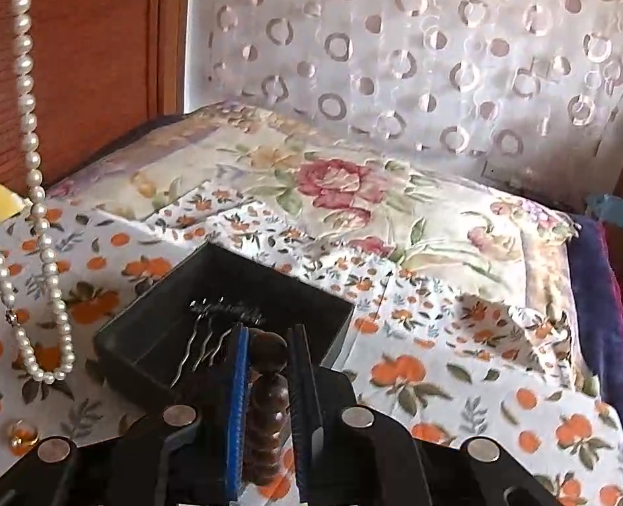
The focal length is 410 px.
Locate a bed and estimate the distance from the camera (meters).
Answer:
(521, 426), 0.272 meters

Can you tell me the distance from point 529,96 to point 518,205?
32.61 inches

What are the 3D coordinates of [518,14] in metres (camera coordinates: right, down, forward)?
(0.986, -1.068, 1.459)

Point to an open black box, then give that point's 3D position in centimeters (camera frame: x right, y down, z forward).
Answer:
[171,353], at (-10.2, 7.6, 28.2)

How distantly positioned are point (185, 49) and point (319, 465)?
2.44 meters

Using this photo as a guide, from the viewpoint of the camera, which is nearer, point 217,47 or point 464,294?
point 464,294

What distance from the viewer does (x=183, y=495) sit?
0.211 feet

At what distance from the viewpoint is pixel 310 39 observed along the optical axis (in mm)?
1855

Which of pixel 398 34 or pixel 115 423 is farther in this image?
pixel 398 34

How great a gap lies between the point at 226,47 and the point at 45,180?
1463 mm

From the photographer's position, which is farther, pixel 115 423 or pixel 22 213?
pixel 22 213

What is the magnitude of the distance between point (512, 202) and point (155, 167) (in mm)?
1071

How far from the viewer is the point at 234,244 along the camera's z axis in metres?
0.75

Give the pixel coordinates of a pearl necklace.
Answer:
(44,240)

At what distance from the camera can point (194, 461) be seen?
6.9 cm

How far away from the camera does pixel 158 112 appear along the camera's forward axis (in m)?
1.30

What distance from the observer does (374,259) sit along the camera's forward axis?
2.845 ft

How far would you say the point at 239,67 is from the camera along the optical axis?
2.04 metres

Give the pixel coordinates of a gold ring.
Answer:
(22, 442)

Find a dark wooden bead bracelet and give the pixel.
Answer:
[267,426]

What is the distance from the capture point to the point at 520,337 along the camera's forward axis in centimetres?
65.8

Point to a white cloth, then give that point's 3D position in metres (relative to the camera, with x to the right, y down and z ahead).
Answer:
[485, 392], at (0.143, 0.113, 0.296)

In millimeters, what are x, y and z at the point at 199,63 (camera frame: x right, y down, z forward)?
(-619, -1085, 2082)
